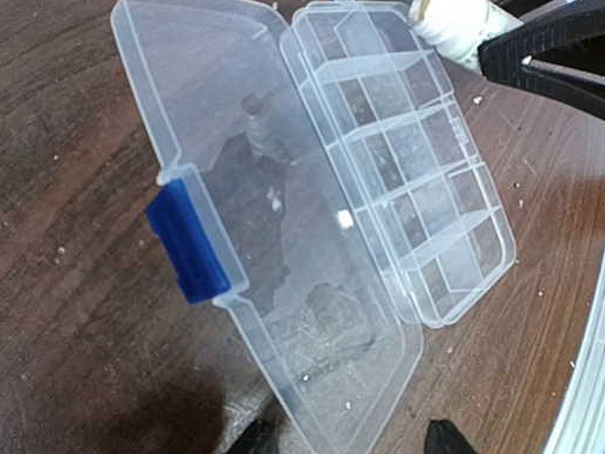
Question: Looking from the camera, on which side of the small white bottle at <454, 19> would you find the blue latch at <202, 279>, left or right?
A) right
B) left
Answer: B)

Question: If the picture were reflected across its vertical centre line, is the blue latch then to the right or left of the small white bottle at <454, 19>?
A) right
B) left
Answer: A)

